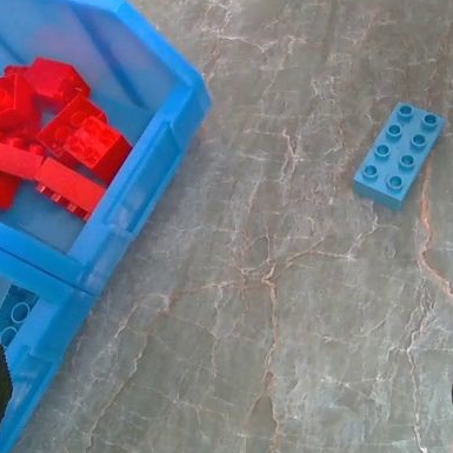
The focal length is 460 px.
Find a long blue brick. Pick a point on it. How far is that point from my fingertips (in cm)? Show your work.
Where the fingertips would meet: at (231, 366), depth ≈ 9.4 cm
Long blue brick: at (399, 153), depth ≈ 28.6 cm
Ahead = object depth - fingertip depth = 28.6 - 9.4 = 19.2 cm
Right of the fingertips ≈ 10.6 cm
Down from the fingertips ≈ -6.1 cm
Straight-line distance = sqrt(ahead^2 + right^2 + down^2) = sqrt(19.2^2 + 10.6^2 + (-6.1)^2) = 22.8 cm
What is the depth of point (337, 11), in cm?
36.8
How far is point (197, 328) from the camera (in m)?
0.29
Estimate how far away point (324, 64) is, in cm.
35.0
